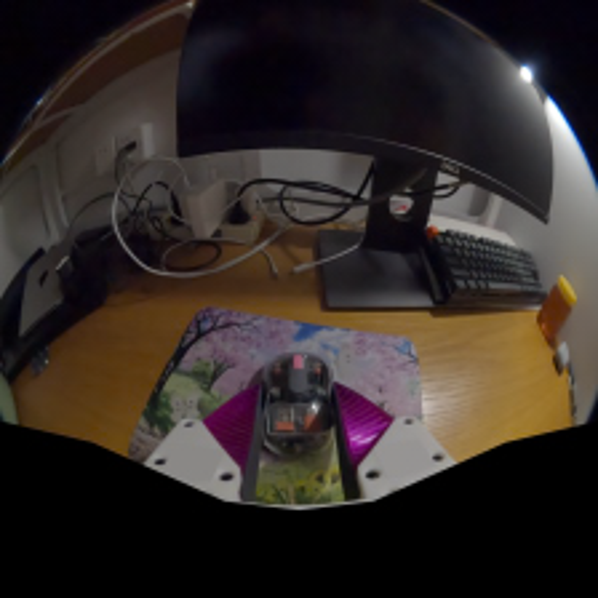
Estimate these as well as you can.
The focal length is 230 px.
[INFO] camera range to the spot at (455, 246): 29 cm
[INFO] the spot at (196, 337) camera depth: 24 cm
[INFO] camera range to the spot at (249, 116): 16 cm
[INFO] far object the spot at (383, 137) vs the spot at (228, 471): the spot at (383, 137)
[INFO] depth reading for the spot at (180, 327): 25 cm
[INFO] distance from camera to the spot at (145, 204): 42 cm
